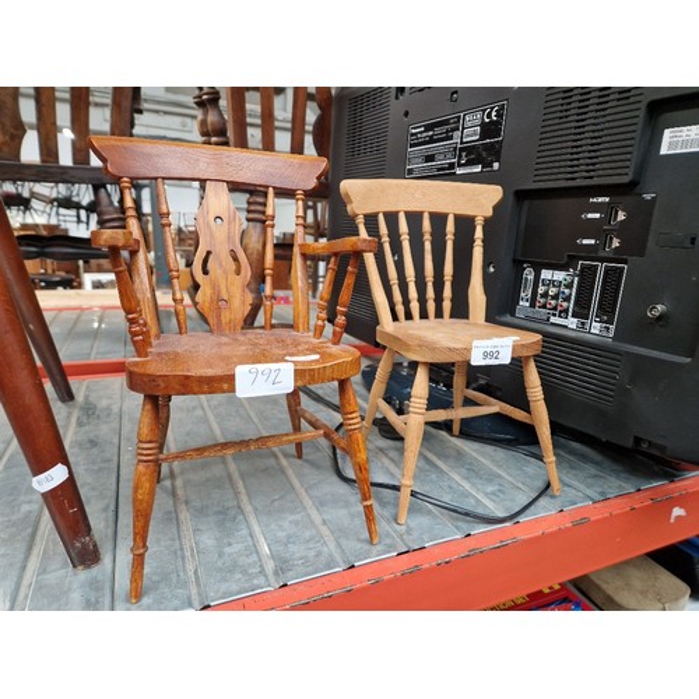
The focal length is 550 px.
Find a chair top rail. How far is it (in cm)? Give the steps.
Location: (207, 164)
Edge pixels: (92, 150), (322, 172)
Size in pixels = √((322 - 92)² + (172 - 150)²) = 231 px
Real size ≈ 18.8 cm
Distance from the camera = focal length · real size / size in pixels = 550 · 18.8 / 231 = 44.8 cm
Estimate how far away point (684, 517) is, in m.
0.485
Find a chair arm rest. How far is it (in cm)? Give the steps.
Location: (341, 246)
Edge pixels: (299, 249), (378, 243)
Size in pixels = √((378 - 299)² + (249 - 243)²) = 79 px
Real size ≈ 5.6 cm
Distance from the camera = focal length · real size / size in pixels = 550 · 5.6 / 79 = 39.0 cm
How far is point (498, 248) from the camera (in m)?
0.542
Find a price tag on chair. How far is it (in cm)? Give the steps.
Location: (263, 379)
Edge pixels: (235, 382), (292, 375)
Size in pixels = √((292 - 235)² + (382 - 375)²) = 57 px
Real size ≈ 3.6 cm
Distance from the camera = focal length · real size / size in pixels = 550 · 3.6 / 57 = 34.7 cm
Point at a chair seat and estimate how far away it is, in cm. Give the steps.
Location: (232, 351)
Edge pixels: (126, 368), (358, 351)
Size in pixels = √((358 - 126)² + (368 - 351)²) = 233 px
Real size ≈ 15.7 cm
Distance from the camera = focal length · real size / size in pixels = 550 · 15.7 / 233 = 37.1 cm
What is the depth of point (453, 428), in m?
0.572
